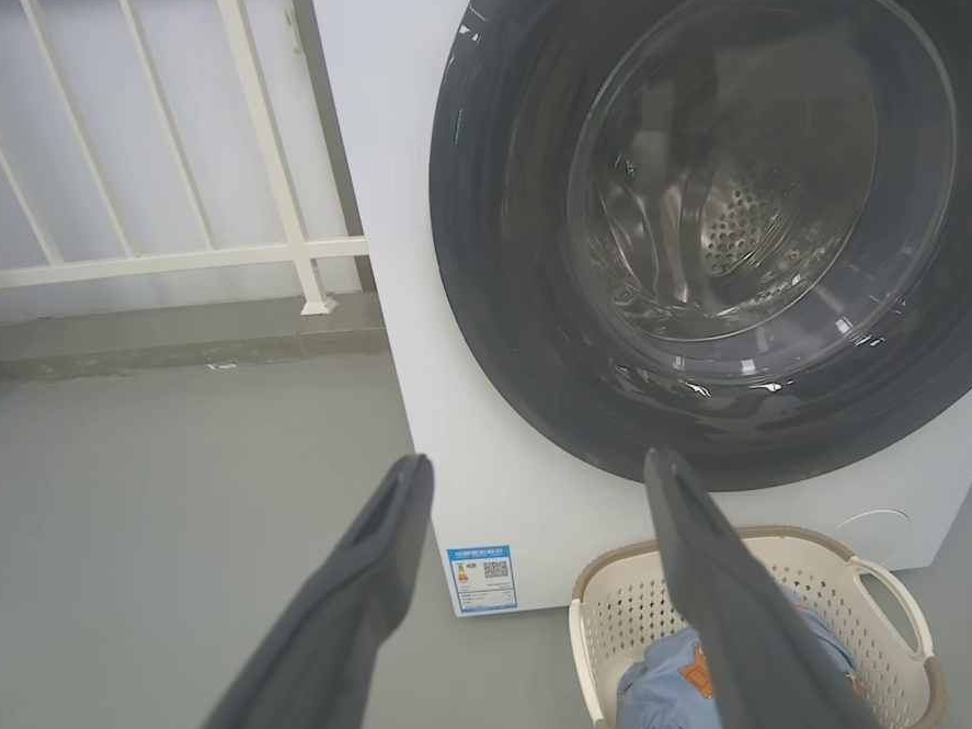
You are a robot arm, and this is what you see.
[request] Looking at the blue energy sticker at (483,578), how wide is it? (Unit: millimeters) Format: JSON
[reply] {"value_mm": 64}
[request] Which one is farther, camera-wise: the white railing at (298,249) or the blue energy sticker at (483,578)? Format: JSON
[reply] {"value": "white railing"}
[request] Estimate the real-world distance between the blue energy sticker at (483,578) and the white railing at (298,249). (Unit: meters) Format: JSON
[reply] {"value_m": 0.906}
